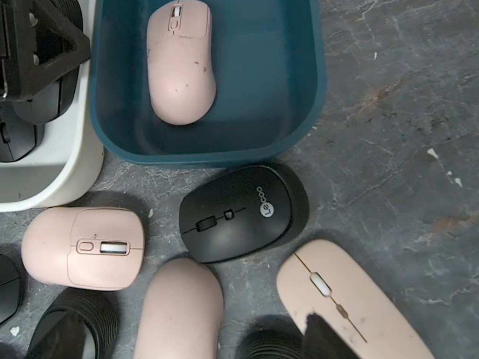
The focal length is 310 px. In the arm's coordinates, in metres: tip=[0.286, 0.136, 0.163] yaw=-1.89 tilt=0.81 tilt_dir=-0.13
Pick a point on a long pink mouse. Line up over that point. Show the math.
Long pink mouse: at (177, 305)
Spot straight below the gripper: (236, 289)
Gap right in the picture ≈ -0.038 m
Gap up in the picture ≈ -0.008 m
Picture right, in the arm's axes = (cos(yaw), sin(yaw)) = (cos(-1.89), sin(-1.89)) = (-0.314, -0.949)
Picture up, in the arm's axes = (-sin(yaw), cos(yaw)) = (0.949, -0.314)
Move = gap right × picture right + gap up × picture up = -0.038 × (-0.314, -0.949) + (-0.008) × (0.949, -0.314) = (0.004, 0.039) m
Target = tip + move = (0.286, 0.136) + (0.004, 0.039) = (0.290, 0.175) m
Length of the move = √(0.004² + 0.039²) = 0.039 m
Lined up already (within 0.02 m)? 0.039 ≥ 0.02, so no
